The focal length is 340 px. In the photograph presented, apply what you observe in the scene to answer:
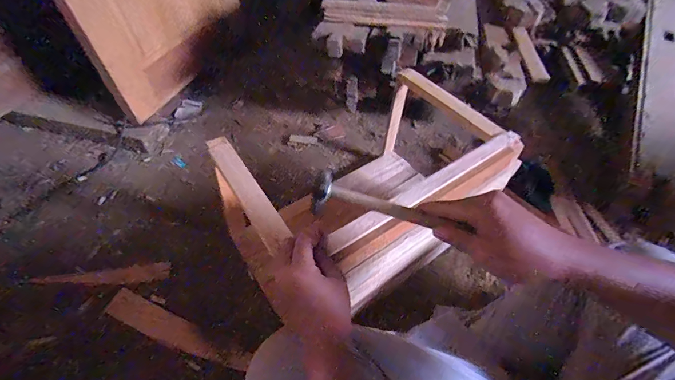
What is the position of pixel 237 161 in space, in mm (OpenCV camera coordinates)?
(-174, -50, 588)

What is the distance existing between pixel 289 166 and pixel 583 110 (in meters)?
0.932

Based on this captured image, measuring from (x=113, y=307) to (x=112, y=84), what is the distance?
57.9 cm

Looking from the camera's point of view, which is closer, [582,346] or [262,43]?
[582,346]

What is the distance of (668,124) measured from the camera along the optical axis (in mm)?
1034

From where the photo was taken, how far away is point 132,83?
3.060ft

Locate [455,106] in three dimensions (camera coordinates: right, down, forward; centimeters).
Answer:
(25.3, -17.8, 72.7)

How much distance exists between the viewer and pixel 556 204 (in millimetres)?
922

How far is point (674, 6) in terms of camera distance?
0.992m

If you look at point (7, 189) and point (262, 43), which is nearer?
point (7, 189)

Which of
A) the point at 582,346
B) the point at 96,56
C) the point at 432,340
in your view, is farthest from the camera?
the point at 96,56

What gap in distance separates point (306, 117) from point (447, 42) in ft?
1.543

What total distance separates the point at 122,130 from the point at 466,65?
0.967 m

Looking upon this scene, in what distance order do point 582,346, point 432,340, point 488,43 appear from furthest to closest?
point 488,43, point 432,340, point 582,346

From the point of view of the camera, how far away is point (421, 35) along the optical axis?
0.846 metres

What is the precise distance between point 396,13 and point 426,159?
0.419m

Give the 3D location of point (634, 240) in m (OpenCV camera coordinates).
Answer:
(0.735, 0.124, 0.840)

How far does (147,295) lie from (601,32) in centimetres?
157.8

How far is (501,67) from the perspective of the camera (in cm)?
104.5

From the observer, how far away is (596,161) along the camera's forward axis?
1.098 metres

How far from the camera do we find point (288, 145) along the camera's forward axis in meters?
1.053

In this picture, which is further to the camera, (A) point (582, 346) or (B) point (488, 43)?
(B) point (488, 43)

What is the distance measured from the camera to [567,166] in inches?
45.78
